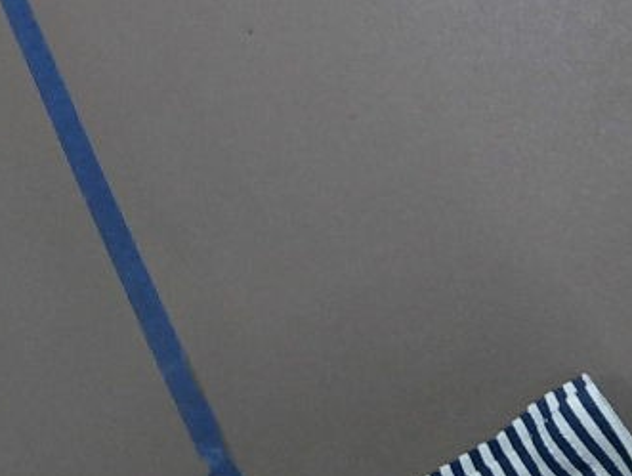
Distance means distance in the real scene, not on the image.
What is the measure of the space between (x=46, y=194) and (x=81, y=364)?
0.063 m

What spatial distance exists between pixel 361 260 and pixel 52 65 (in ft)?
0.462

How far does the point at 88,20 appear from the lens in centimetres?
33.3

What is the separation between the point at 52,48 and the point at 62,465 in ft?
0.493

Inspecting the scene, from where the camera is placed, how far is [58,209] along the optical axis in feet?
1.041

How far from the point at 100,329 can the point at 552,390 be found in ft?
0.492

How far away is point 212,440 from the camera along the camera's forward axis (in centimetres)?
28.2

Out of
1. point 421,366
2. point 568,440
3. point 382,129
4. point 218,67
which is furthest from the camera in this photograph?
point 218,67

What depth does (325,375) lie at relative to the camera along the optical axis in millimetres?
276

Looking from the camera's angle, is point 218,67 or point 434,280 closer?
point 434,280

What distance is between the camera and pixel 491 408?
0.260 meters

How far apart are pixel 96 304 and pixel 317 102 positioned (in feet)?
0.333

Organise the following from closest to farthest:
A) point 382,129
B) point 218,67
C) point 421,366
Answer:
point 421,366 < point 382,129 < point 218,67

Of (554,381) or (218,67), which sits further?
(218,67)

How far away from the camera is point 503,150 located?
0.911 ft

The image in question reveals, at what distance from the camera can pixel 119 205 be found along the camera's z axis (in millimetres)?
311

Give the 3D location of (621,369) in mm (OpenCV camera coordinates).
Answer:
(89, 39, 252)

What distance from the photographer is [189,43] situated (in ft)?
1.045

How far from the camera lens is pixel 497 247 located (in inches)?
10.67

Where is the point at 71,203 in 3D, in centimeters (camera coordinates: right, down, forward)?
(-8.5, -1.2, 31.6)

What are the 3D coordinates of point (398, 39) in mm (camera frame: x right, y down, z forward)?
(28, -67, 297)

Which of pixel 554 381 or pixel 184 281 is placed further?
pixel 184 281

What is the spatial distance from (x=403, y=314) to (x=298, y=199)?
5.3cm
